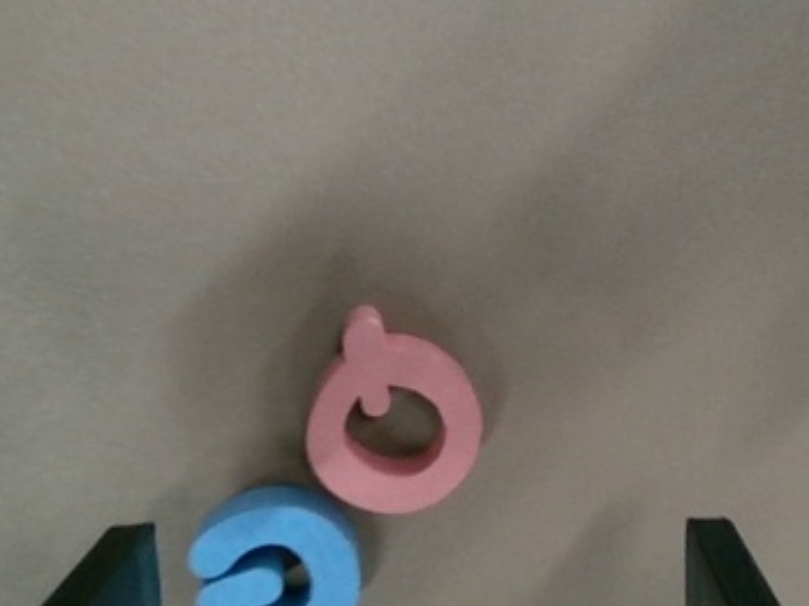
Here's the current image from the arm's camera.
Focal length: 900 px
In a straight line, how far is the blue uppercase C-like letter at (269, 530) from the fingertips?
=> Roughly 1.2 inches.
